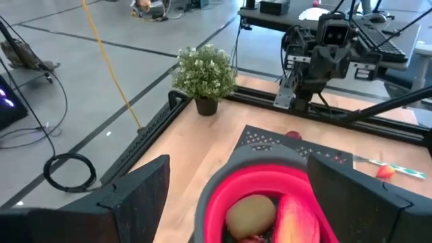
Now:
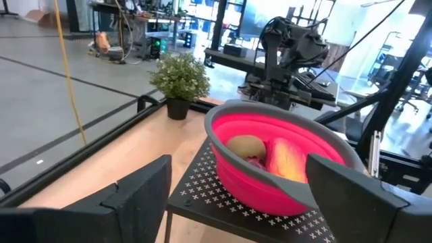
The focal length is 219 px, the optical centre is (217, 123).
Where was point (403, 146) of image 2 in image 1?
out of view
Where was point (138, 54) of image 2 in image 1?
[179, 5]
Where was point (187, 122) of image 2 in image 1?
[218, 117]
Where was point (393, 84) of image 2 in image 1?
out of view
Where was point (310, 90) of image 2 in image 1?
[370, 50]
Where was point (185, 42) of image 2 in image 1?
out of view
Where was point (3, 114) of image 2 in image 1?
[75, 90]
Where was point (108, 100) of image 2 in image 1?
[154, 65]
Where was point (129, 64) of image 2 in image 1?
[171, 19]
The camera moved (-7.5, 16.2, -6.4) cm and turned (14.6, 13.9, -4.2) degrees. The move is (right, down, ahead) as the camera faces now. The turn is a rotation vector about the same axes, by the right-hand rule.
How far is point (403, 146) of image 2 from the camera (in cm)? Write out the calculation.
Match in image 1: out of view, so can't triangulate
Depth ≈ 294.0 cm
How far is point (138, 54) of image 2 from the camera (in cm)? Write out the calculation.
Match in image 1: (179, 5)
Lens distortion: small
Without the rotation = (179, 5) rotated by (-14.6, -13.9, 4.2) degrees = (134, 60)
Disparity in y = 60 − 54 = 6 px, too small to triangulate
Depth ≈ 515.5 cm
